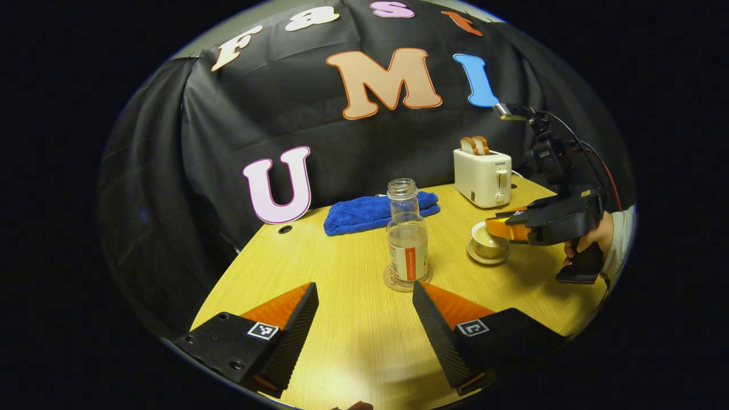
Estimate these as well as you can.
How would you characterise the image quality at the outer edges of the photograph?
The edges fade to black around a rounded, fisheye-distorted view.
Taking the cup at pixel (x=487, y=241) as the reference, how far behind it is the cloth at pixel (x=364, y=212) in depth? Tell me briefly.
It's 10.2 inches farther away.
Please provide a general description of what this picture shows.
The picture shows a fisheye view of a table holding a glass bottle, a blue cloth, a white toaster and a small cup, with gripper jaws in the foreground, a second gripper held by a hand at the right, and large colourful letters on a dark curtain behind.
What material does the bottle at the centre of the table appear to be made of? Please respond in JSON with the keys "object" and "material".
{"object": "bottle", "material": "clear glass or clear plastic"}
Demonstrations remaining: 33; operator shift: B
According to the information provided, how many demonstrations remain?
There are 33 demonstrations remaining.
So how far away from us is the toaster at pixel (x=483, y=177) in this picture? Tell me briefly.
Depth: 15.8 inches.
